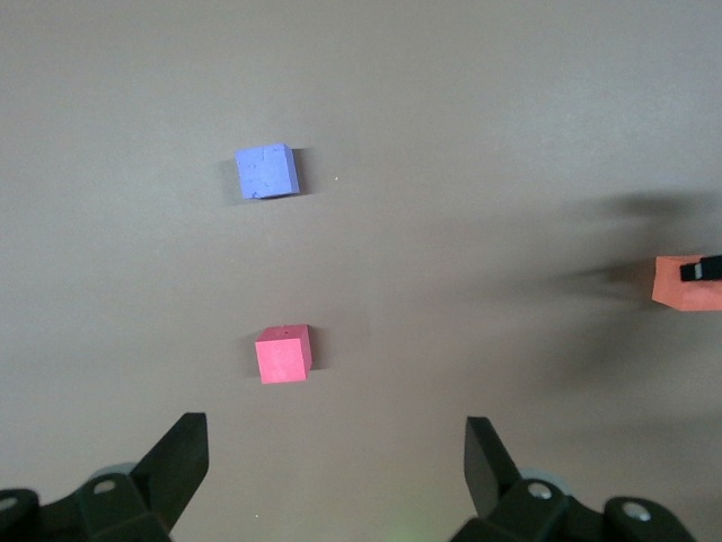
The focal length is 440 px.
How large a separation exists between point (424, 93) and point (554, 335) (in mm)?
380

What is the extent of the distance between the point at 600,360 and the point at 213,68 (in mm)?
667

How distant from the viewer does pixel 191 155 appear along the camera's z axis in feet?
1.915

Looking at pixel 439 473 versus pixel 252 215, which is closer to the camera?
pixel 252 215

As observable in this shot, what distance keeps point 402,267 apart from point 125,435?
49.1cm

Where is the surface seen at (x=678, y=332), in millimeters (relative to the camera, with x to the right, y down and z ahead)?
(448, 81, 619)

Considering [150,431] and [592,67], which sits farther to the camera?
[150,431]

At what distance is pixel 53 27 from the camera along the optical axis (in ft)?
1.827

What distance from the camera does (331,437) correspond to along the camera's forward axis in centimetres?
65.7

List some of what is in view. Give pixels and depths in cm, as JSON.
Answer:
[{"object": "orange block", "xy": [685, 288], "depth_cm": 54.6}]

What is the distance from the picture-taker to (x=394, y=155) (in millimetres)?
580

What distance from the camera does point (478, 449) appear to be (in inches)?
5.18

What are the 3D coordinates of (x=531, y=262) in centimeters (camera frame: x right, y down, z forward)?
(23.1, -1.9, 60.3)

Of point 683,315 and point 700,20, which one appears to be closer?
point 700,20

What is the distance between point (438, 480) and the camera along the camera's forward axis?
66.6 cm

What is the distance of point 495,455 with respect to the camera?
4.83 inches

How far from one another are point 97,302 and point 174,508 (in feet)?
1.964

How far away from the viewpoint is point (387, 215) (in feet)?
1.949
